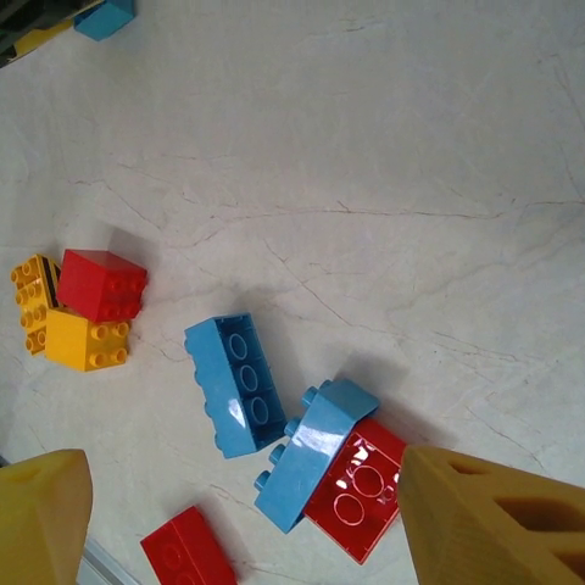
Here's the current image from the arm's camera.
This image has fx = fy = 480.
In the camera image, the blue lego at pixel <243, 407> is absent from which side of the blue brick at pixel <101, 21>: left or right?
left
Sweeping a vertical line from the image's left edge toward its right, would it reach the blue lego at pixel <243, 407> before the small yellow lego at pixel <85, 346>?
no
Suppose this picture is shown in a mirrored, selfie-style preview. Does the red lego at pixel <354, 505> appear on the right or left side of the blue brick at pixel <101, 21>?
left
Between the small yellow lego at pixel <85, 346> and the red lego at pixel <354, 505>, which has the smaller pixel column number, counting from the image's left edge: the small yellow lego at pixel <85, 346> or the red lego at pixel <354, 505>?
the small yellow lego
